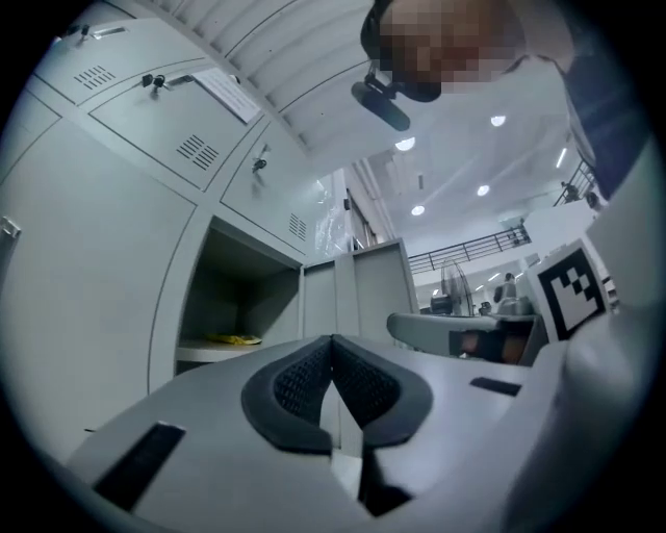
d(the surface at [383, 195], the surface at [267, 151]) ... 5.14 m.
the surface at [361, 153] depth value ... 1.29 m.
the surface at [265, 298] camera depth ... 0.51 m.
depth reading for the surface at [383, 195] ... 4.78 m.
the surface at [416, 153] depth estimate ... 3.18 m.
depth of the surface at [198, 251] ... 0.19 m.
the surface at [370, 188] distance to camera ... 4.55 m.
